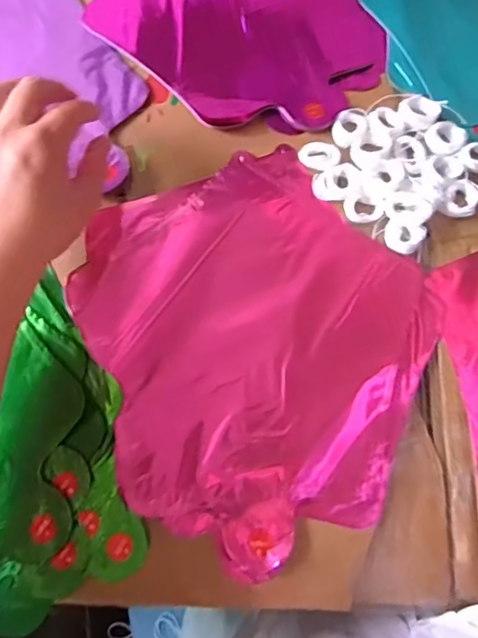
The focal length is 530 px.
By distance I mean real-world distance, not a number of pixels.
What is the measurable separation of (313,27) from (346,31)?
0.093 feet

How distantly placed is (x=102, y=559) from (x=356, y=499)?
0.164m

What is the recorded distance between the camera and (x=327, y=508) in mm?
355

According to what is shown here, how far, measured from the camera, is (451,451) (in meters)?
0.371

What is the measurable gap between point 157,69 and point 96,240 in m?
0.154

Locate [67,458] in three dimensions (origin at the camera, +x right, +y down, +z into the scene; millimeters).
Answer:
(-111, 88, 352)

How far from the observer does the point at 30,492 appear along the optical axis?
346 millimetres

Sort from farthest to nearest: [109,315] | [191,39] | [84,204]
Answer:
[191,39] > [109,315] > [84,204]

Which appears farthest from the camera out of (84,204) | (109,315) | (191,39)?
(191,39)

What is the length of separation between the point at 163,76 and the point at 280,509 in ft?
1.097

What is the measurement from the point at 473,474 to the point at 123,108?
0.368 m

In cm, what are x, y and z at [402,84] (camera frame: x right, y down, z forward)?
(13.6, -19.6, 42.0)

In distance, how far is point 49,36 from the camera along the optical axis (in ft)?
1.358

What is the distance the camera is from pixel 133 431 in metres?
0.355

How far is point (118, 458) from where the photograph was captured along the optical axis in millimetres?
351

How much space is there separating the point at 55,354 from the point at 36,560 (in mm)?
124

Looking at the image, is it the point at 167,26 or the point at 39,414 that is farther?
the point at 167,26

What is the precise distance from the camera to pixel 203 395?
1.179 feet

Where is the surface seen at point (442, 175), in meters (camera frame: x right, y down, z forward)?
(0.157, -0.111, 0.396)

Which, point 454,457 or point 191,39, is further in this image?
point 191,39

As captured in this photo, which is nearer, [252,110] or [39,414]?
[39,414]

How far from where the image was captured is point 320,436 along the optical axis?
1.190ft

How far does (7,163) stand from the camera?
0.295m
